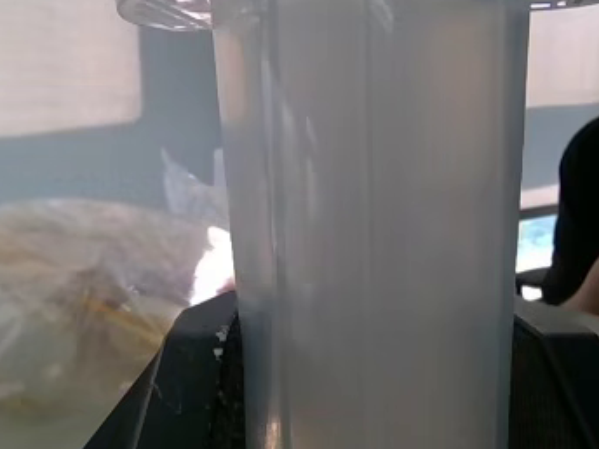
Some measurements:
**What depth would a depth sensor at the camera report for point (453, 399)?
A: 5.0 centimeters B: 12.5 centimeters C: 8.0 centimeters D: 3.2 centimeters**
C

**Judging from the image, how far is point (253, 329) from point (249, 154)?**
2.2 centimeters

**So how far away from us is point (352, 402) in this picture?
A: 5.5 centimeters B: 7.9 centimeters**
B

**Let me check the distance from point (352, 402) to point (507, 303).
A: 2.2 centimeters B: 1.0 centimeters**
A

